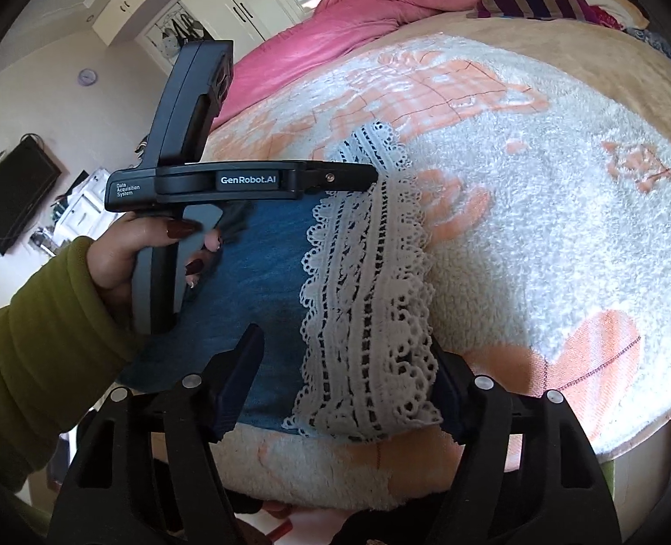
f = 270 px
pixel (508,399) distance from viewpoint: 6 centimetres
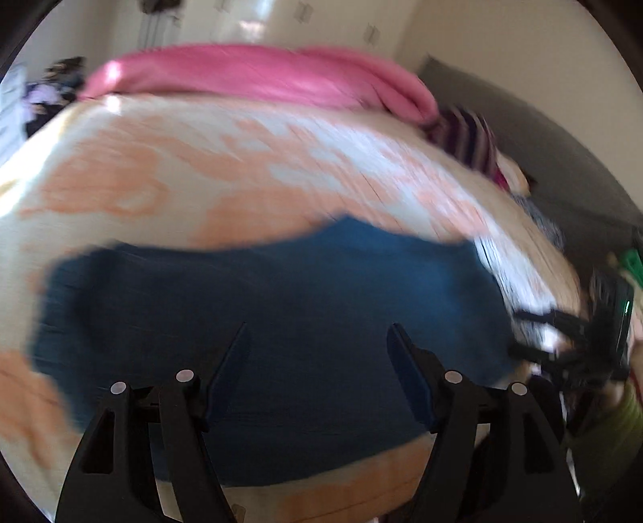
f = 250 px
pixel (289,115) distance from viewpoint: 54 centimetres
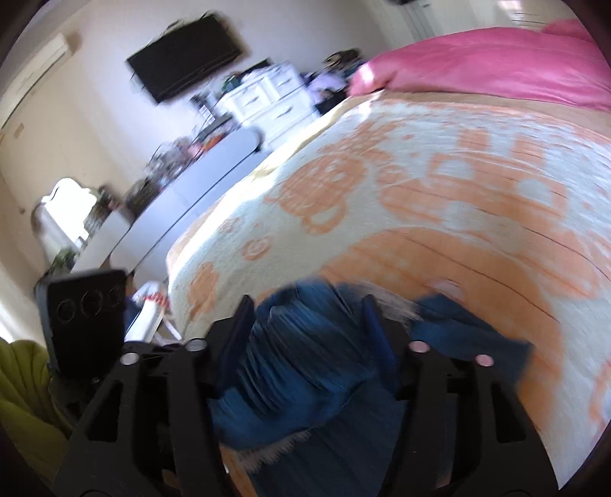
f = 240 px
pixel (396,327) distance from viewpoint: 9 centimetres
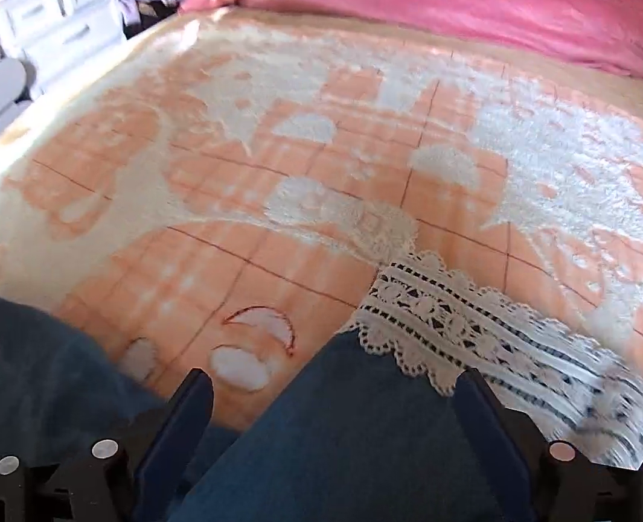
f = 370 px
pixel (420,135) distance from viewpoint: 30 centimetres
